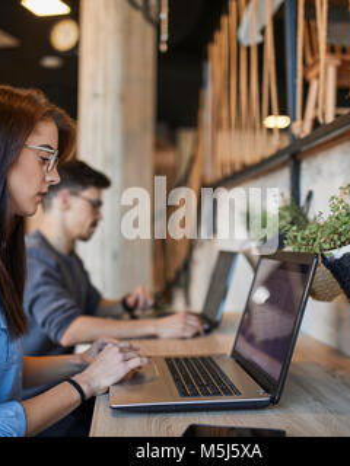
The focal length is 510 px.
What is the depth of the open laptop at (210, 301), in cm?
186.6
